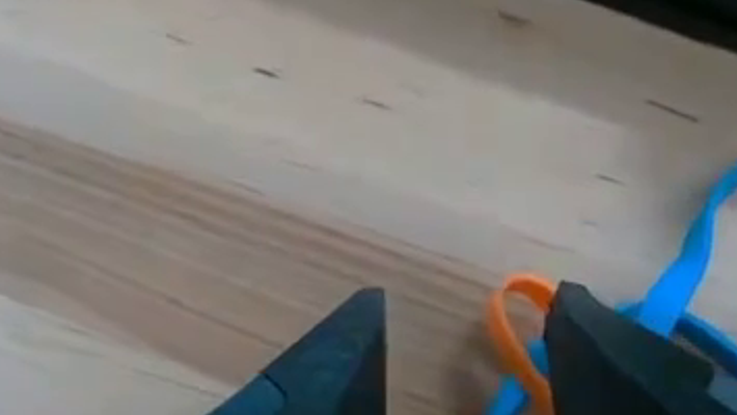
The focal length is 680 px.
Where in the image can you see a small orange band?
(517,330)

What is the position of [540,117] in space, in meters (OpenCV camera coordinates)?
(0.034, -0.018, 0.132)

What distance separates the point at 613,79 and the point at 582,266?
4.0 cm

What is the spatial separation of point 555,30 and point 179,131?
78mm

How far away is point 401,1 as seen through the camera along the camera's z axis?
0.456 feet

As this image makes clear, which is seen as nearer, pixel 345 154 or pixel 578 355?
pixel 578 355

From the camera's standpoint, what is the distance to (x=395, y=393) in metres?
0.118

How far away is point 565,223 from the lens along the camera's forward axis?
0.414 ft

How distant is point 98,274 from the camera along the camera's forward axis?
4.91 inches

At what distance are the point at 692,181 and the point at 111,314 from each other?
11.2 centimetres

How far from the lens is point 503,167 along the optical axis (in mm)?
129

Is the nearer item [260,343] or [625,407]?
[625,407]

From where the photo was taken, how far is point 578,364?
0.281 feet

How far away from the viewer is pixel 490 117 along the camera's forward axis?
0.132 meters

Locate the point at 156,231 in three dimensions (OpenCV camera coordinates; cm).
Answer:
(-3.9, 0.4, 12.7)

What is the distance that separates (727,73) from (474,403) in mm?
85

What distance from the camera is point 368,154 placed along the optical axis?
0.427ft
